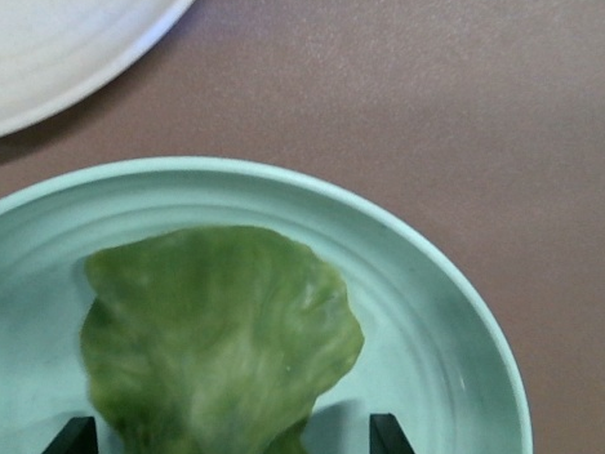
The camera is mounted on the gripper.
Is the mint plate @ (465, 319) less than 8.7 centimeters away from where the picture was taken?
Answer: no
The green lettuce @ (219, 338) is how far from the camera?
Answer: about 0.130 meters
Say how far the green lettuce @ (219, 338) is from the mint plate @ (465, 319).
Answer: about 0.076 meters
